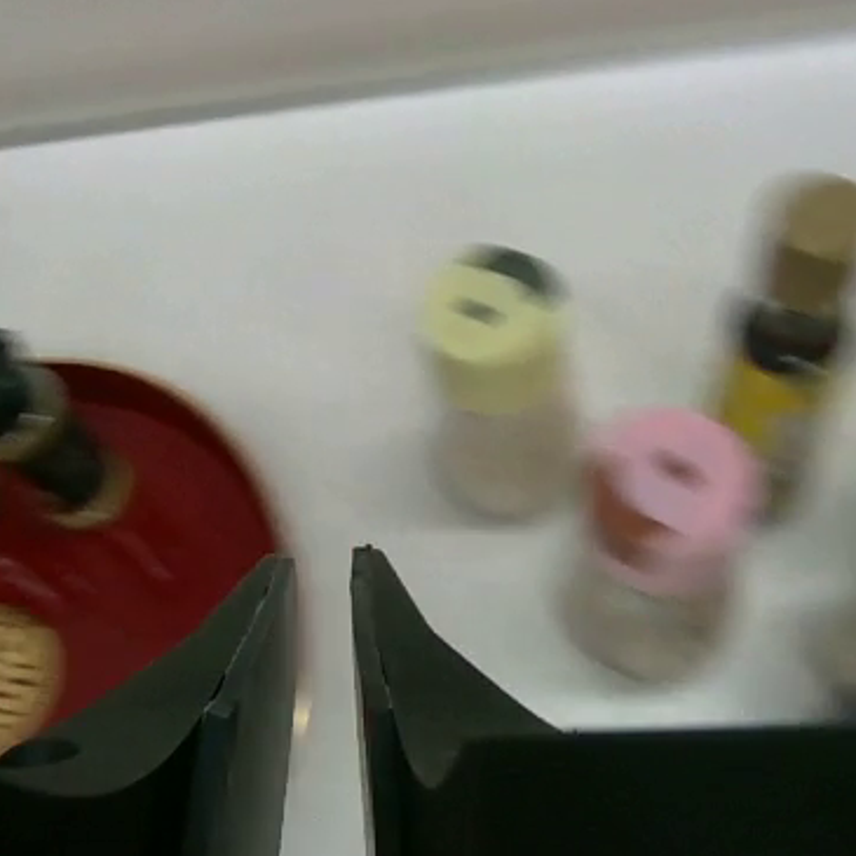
Measured from the fingertips, the cream-capped bottle @ [498, 376] is 6 inches away.
